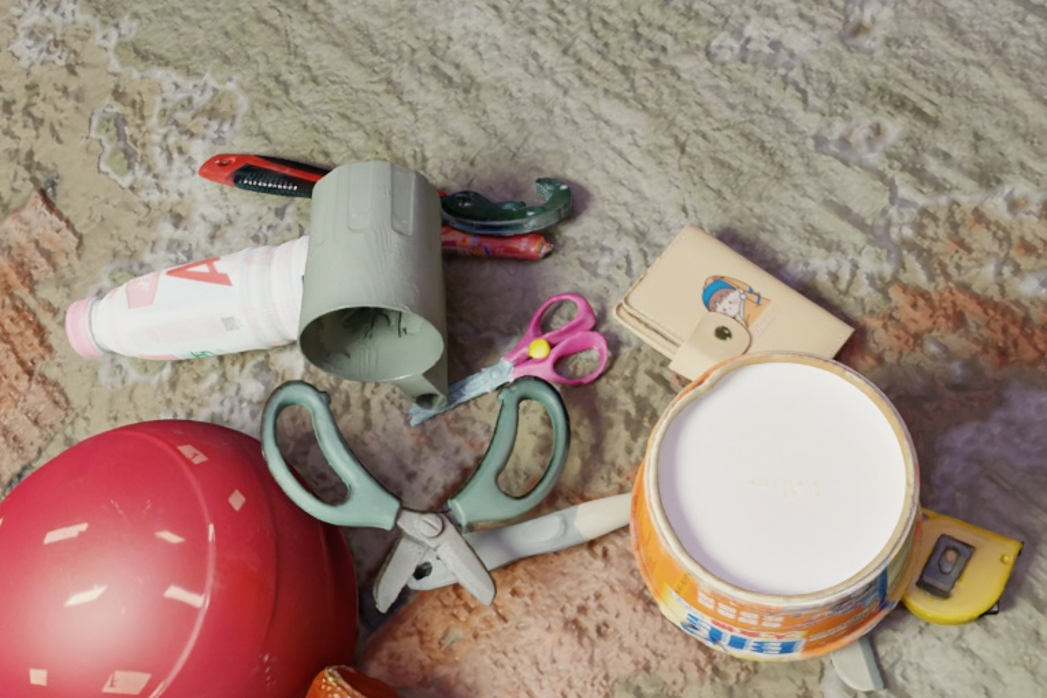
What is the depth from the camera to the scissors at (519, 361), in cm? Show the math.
Edges: (411, 408), (609, 360)
Physical size across the view ≈ 12.5 cm
Size in pixels = sqrt((609 - 411)^2 + (408 - 360)^2) = 204 px
Focal length ≈ 1260 px
Depth = focal length * physical size / size in pixels = 1260 * 12.5 / 204 = 77.2 cm
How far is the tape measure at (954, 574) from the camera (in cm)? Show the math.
Edges: (969, 523), (935, 624)
Physical size across the view ≈ 5.5 cm
Size in pixels = sqrt((969 - 935)^2 + (624 - 523)^2) = 107 px
Depth = focal length * physical size / size in pixels = 1260 * 5.5 / 107 = 64.8 cm
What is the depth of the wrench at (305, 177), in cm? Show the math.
Edges: (201, 177), (574, 205)
Physical size across the view ≈ 24.8 cm
Size in pixels = sqrt((574 - 201)^2 + (205 - 177)^2) = 374 px
Depth = focal length * physical size / size in pixels = 1260 * 24.8 / 374 = 83.6 cm
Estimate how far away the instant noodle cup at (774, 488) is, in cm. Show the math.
Edges: (770, 352), (770, 660)
Physical size across the view ≈ 15.1 cm
Size in pixels = 660 - 352 = 308 px
Depth = focal length * physical size / size in pixels = 1260 * 15.1 / 308 = 61.8 cm
